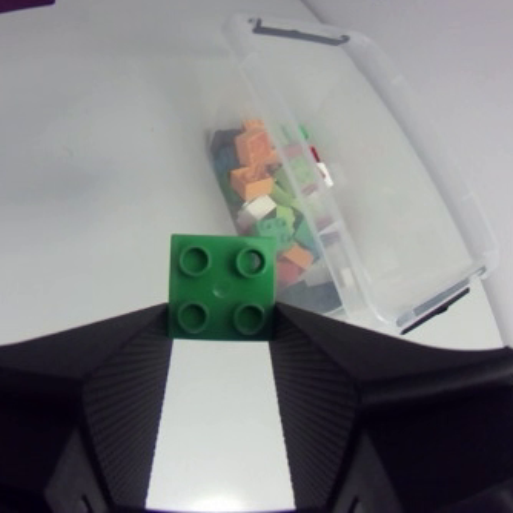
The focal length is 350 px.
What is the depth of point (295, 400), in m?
0.072
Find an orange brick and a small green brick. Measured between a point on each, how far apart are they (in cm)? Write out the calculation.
Orange brick: at (298, 257), depth ≈ 25.6 cm
Small green brick: at (220, 274), depth ≈ 9.8 cm
Gap across the image ≈ 5.7 cm
Depth gap = 25.6 − 9.8 = 15.8 cm
Distance = √(gap across the image² + depth gap²) = √(5.7² + 15.8²) = 16.8 cm
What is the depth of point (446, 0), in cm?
42.6
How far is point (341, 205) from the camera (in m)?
0.406
